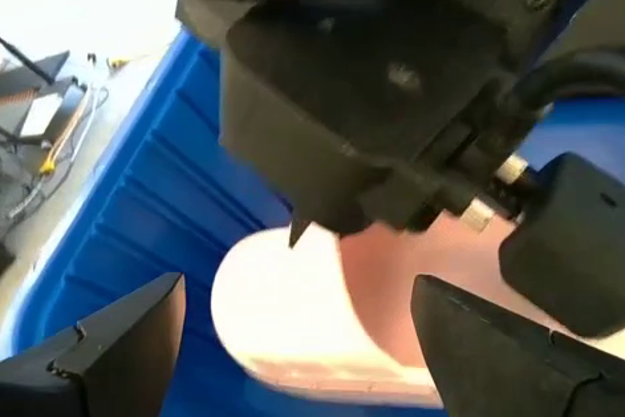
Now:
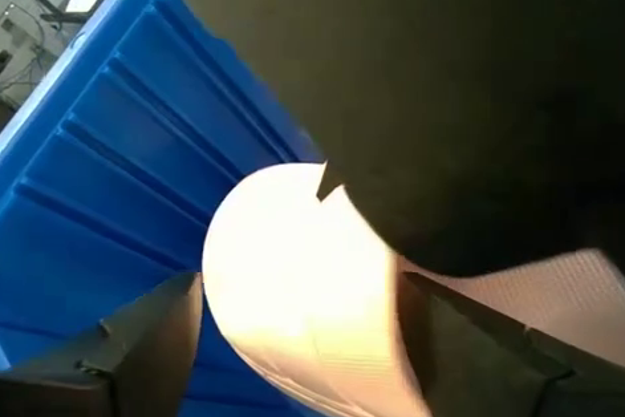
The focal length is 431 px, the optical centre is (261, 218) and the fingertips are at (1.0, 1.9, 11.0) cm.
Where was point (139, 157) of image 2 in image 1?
[150, 243]
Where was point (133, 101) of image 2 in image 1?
[142, 202]
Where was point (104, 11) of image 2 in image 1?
[118, 143]
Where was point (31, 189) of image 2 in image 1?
[76, 278]
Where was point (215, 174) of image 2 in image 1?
[207, 249]
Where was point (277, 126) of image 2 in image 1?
[246, 204]
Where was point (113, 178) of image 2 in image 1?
[132, 262]
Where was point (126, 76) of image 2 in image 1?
[136, 185]
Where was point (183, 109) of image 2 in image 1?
[176, 202]
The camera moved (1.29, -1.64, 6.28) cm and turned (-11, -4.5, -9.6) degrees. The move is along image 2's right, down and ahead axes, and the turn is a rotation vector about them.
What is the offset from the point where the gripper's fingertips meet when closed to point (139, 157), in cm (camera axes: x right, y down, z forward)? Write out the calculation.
Same point in image 1: (150, 243)
Lens distortion: small
Corrected for the turn = (150, 243) rotated by (11, 4.5, 9.6) degrees = (189, 144)
Parallax in x = 189 - 139 = 50 px
Pixels from centre = 189 - 261 = -72 px
Depth = (focal length * move right - pixels from centre * move ahead) / parallax = (431 * 1.29 - (-72) * 6.28) / 50 = (555.99 - (-452.16)) / 50 = 1008.15 / 50 = 20.2 cm
Right of the camera = (x - centre x) * depth / focal length = (139 - 261) * 20.2 / 431 = -5.7 cm
Down from the camera = (y - centre y) * depth / focal length = (157 - 218) * 20.2 / 431 = -2.9 cm
Offset = (right, down, depth) - fingertips = (-5.7, -2.9, 20.2) - (1.0, 1.9, 11.0) = (-6.7, -4.8, 9.2) cm
Would closing now pinch that exact spot? no
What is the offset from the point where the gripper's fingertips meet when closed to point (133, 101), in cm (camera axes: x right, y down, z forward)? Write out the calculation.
Same point in image 1: (142, 202)
Lens distortion: small
Corrected for the turn = (142, 202) rotated by (11, 4.5, 9.6) degrees = (186, 102)
Parallax in x = 186 - 133 = 53 px
Pixels from centre = 186 - 261 = -75 px
Depth = (focal length * move right - pixels from centre * move ahead) / parallax = (431 * 1.29 - (-75) * 6.28) / 53 = (555.99 - (-471)) / 53 = 1026.99 / 53 = 19.4 cm
Right of the camera = (x - centre x) * depth / focal length = (133 - 261) * 19.4 / 431 = -5.8 cm
Down from the camera = (y - centre y) * depth / focal length = (101 - 218) * 19.4 / 431 = -5.3 cm
Offset = (right, down, depth) - fingertips = (-5.8, -5.3, 19.4) - (1.0, 1.9, 11.0) = (-6.8, -7.2, 8.4) cm
Would closing now pinch that exact spot? no
